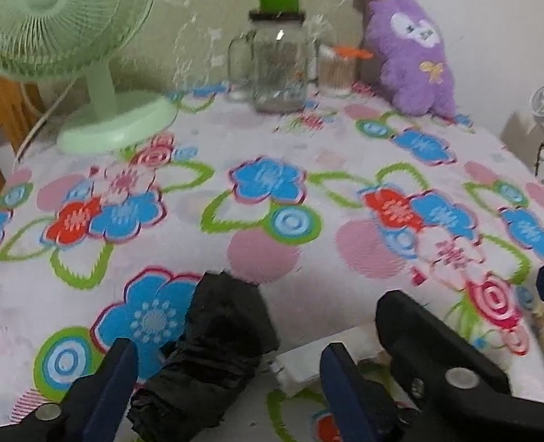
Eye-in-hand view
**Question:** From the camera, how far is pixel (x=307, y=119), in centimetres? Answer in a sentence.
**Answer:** Pixel (x=307, y=119) sits 43.9 centimetres from the camera.

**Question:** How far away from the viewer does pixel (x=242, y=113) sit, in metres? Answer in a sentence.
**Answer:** From the lens, pixel (x=242, y=113) is about 0.451 metres away.

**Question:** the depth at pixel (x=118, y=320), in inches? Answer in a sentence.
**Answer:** The z-distance from the camera to pixel (x=118, y=320) is 8.2 inches.

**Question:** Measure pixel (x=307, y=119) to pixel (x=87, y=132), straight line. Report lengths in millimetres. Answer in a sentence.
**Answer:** As the crow flies, pixel (x=307, y=119) to pixel (x=87, y=132) is 282 millimetres.

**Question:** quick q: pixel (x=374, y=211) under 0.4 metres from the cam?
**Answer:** Yep

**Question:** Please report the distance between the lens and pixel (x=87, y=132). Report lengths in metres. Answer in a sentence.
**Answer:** From the viewpoint of this photo, pixel (x=87, y=132) is 0.379 metres away.

